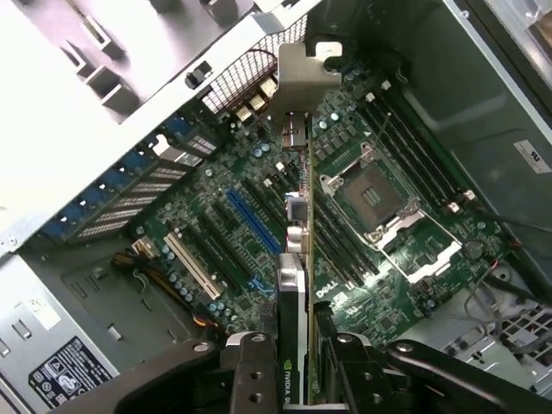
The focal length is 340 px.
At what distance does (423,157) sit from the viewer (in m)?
0.360

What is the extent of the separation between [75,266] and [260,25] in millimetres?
231

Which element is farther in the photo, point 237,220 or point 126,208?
point 237,220

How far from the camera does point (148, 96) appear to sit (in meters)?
0.382

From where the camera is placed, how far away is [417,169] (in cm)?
36.1

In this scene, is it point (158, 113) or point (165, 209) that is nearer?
point (158, 113)

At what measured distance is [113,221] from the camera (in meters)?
0.320

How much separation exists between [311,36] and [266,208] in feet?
0.571

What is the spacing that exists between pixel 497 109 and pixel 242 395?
27.3cm

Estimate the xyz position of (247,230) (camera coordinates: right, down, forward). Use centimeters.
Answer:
(-3.1, 2.1, 37.3)

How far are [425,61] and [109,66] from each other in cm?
33.2

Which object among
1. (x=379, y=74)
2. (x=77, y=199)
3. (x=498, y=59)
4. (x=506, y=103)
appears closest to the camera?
(x=498, y=59)

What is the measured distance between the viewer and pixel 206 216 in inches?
14.66

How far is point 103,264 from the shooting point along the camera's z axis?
0.307 metres

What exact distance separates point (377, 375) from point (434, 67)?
277 mm

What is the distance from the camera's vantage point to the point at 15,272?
232 mm

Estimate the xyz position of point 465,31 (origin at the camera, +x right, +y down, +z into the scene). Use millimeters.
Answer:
(120, -114, 213)

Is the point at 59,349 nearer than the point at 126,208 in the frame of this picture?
Yes

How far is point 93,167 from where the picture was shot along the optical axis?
22.1 cm

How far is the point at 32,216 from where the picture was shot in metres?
0.224

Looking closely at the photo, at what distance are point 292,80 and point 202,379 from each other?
104mm

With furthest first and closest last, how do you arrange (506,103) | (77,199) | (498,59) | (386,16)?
(386,16), (77,199), (506,103), (498,59)

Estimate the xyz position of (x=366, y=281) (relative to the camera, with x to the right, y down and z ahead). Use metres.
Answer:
(0.100, 0.077, 0.371)
